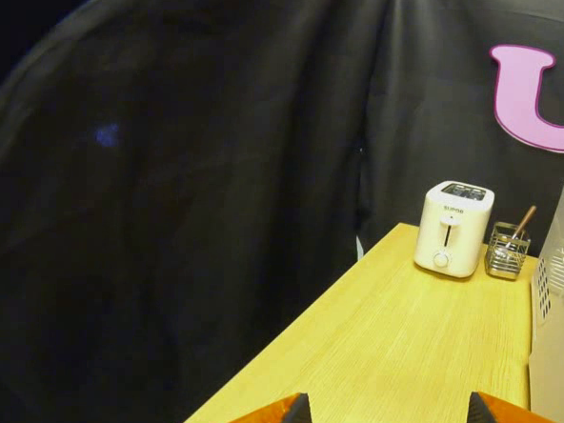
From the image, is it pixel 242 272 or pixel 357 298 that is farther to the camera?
pixel 242 272

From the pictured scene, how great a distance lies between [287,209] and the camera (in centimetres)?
63.6

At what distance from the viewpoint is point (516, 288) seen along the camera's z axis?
43.2 cm

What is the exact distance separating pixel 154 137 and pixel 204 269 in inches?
9.71

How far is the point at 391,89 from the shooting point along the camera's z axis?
0.69m

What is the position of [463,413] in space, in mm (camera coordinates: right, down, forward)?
(172, 239, 206)

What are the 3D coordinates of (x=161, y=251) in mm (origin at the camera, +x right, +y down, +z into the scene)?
(-184, 57, 429)

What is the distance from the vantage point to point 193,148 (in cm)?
44.1

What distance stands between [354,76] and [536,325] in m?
0.70

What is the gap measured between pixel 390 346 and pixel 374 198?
515 mm

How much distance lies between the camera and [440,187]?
1.829 ft

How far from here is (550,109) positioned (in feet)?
1.50

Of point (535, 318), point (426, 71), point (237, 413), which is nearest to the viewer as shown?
point (237, 413)

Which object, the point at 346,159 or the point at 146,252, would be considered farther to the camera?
the point at 346,159

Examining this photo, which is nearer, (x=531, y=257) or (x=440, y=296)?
(x=440, y=296)

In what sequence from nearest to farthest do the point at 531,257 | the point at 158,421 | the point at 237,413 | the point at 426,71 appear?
the point at 237,413, the point at 158,421, the point at 531,257, the point at 426,71

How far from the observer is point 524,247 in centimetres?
45.2

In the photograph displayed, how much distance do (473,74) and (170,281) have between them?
800 mm

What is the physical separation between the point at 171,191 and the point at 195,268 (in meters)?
0.14

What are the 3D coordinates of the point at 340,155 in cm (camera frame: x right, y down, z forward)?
(13.3, -15.4, 71.8)

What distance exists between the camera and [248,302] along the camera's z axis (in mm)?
567

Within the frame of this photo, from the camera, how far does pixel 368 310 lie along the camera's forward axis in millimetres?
408

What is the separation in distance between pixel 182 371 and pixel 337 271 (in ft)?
1.69
